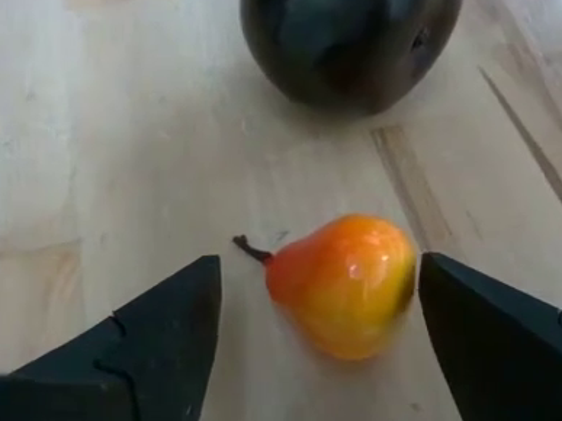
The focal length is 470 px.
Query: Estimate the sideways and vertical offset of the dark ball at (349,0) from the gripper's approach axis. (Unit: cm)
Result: Right: 0.4 cm; up: 6.1 cm
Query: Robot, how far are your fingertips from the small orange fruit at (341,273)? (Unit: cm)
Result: 1.3 cm
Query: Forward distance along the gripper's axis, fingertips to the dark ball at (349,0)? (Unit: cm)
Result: 1.8 cm
